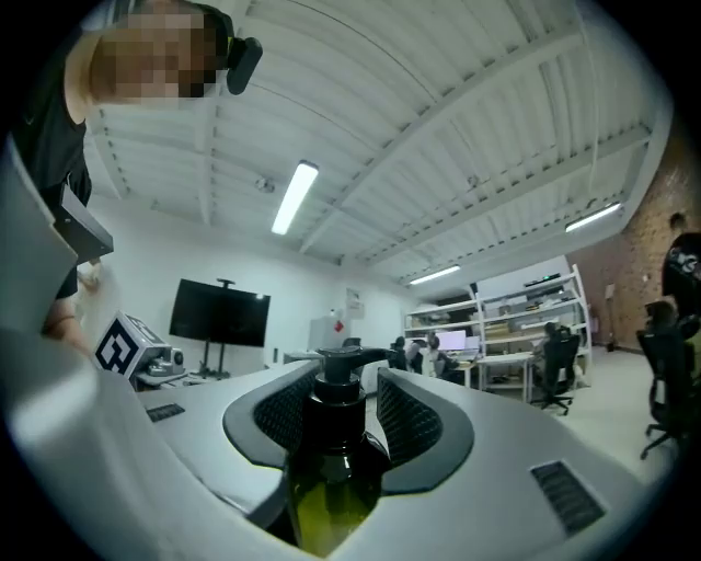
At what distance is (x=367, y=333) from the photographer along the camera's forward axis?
4.731m

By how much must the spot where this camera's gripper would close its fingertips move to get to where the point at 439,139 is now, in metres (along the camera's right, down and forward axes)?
(1.392, -2.042, 1.608)

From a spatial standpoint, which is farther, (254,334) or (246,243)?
(246,243)

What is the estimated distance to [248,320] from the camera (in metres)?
2.603

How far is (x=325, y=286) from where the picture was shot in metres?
4.614

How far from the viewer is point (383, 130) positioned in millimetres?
1735

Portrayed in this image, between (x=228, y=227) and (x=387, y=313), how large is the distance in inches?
212.97

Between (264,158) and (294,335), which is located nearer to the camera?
(264,158)

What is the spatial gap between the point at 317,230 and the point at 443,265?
4742 millimetres

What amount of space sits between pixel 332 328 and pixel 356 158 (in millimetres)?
3177

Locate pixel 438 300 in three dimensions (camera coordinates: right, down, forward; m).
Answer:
(4.717, 1.015, 7.343)

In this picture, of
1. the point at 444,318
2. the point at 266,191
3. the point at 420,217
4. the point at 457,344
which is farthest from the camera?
the point at 444,318

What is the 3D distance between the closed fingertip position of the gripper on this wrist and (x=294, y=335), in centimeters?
393.4

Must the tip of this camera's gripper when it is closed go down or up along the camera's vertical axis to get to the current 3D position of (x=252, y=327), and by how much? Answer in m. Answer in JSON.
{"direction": "down", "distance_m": 0.768}

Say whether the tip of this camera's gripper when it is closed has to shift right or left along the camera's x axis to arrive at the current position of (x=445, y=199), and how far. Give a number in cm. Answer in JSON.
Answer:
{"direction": "right", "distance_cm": 205.7}

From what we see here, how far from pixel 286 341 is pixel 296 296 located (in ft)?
3.624

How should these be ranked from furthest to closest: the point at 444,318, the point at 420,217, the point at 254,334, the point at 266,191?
1. the point at 444,318
2. the point at 420,217
3. the point at 254,334
4. the point at 266,191

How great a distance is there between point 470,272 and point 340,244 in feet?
16.134

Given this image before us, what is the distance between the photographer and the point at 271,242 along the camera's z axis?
4011 millimetres

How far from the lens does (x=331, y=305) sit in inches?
178.90

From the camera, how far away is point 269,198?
114.38 inches

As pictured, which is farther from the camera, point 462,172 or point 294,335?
point 294,335

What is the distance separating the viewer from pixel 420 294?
6.890 meters

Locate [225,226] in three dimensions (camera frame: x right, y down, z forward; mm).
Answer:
(-2802, -1292, 3379)

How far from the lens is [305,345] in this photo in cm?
374.9

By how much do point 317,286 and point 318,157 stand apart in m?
3.086

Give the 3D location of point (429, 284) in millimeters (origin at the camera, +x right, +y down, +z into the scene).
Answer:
(3759, 185, 6557)
